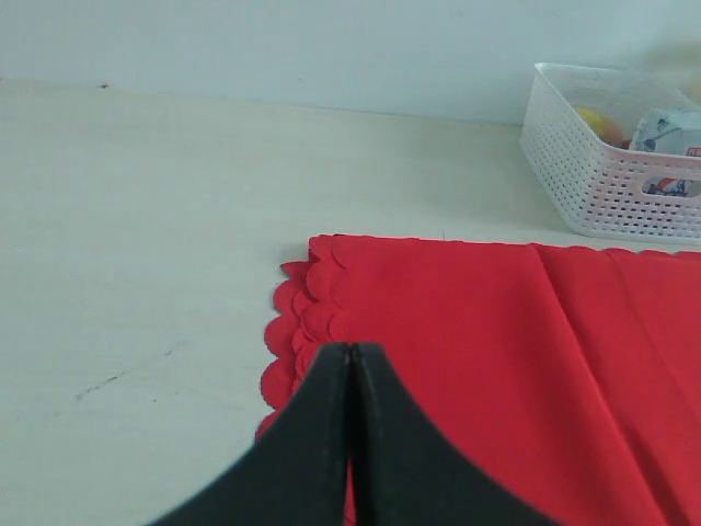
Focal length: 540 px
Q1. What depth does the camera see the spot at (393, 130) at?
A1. The depth is 25.0 inches.

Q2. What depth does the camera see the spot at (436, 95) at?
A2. The depth is 26.2 inches.

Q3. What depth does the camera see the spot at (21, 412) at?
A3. The depth is 11.3 inches.

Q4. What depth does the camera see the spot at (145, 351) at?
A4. The depth is 12.9 inches.

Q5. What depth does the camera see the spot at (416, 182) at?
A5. The depth is 21.3 inches.

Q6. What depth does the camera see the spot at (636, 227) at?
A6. The depth is 19.1 inches.

